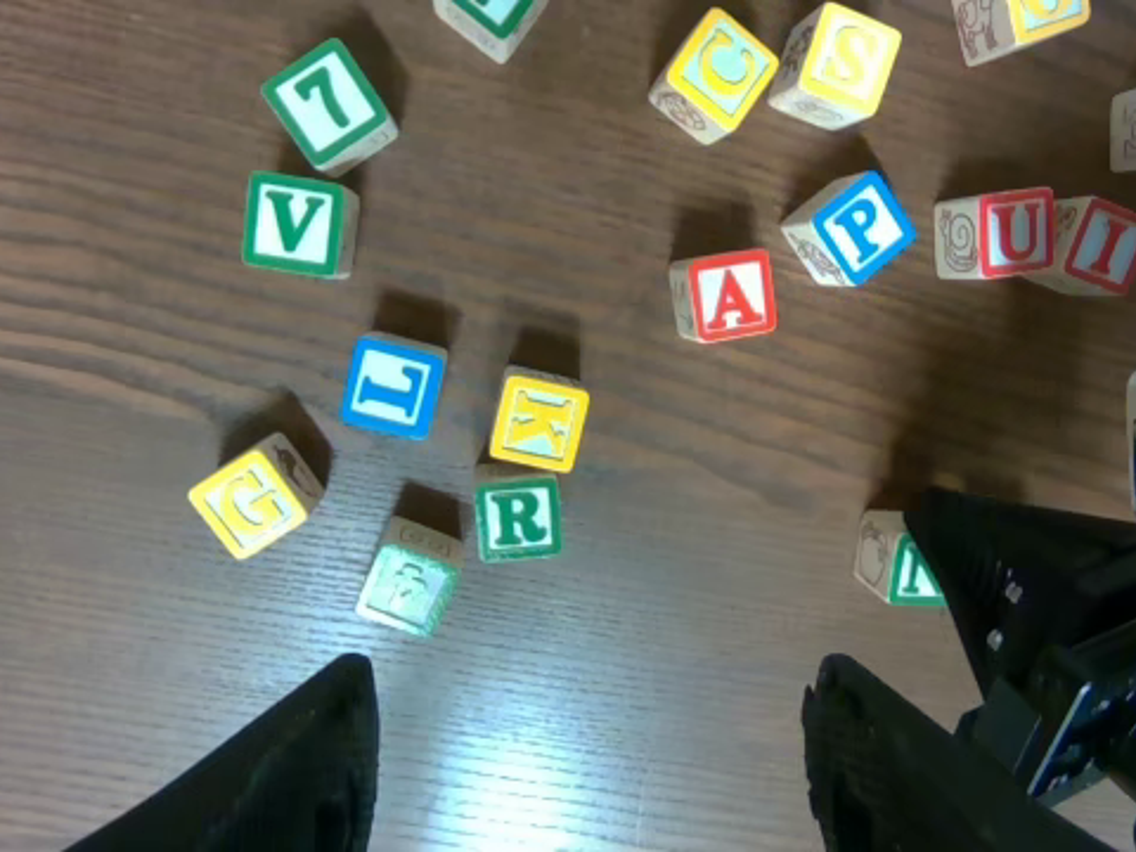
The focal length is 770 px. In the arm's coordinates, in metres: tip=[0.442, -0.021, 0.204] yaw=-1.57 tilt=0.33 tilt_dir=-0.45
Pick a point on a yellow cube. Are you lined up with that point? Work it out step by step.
Yellow cube: pixel (536, 420)
Where the gripper would land: (506, 441)
Offset right in the picture ≈ 0.010 m
Offset up in the picture ≈ 0.007 m
Picture right, in the arm's axes = (cos(yaw), sin(yaw)) = (cos(-1.57), sin(-1.57)) = (0.001, -1.000)
Picture up, in the arm's axes = (-sin(yaw), cos(yaw)) = (1.000, 0.001)
Move = offset right × picture right + offset up × picture up = 0.010 × (0.001, -1.000) + 0.007 × (1.000, 0.001) = (0.007, -0.010) m
Goal = tip + move = (0.442, -0.021) + (0.007, -0.010) = (0.449, -0.031) m
Length of the move = √(0.007² + (-0.010)²) = 0.012 m
Lined up (within 0.02 m)? 0.012 < 0.02, so yes
